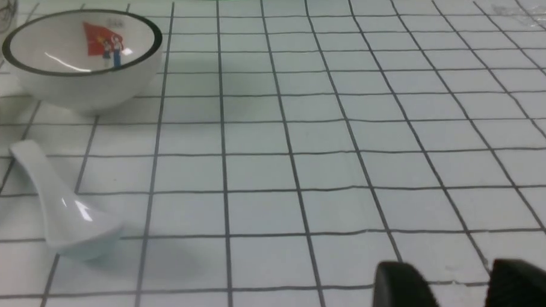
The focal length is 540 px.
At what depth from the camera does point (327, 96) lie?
44.3 cm

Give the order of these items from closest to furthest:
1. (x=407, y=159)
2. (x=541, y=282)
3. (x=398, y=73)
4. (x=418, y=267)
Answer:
(x=541, y=282) → (x=418, y=267) → (x=407, y=159) → (x=398, y=73)

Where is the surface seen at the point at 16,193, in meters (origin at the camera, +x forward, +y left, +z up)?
(0.321, 0.154, -0.024)

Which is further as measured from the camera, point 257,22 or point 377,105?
point 257,22

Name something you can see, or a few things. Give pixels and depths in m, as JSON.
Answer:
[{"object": "worktop", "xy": [339, 172], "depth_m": 0.367}]

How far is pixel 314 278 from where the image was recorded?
0.961 feet

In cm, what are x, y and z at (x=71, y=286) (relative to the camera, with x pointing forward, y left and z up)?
(27.3, 10.3, -6.8)

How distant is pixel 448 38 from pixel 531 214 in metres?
0.249

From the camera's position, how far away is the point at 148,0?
0.567m

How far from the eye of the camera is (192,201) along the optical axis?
13.03 inches

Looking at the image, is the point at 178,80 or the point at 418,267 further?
the point at 178,80

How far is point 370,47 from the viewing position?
1.701 feet

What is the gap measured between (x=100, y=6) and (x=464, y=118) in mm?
376

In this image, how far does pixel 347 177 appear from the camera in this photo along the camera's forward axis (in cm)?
36.4

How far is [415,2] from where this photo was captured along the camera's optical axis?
2.030 ft

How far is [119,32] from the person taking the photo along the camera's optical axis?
16.84 inches

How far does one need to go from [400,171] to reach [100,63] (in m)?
0.243

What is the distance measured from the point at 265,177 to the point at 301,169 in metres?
0.027
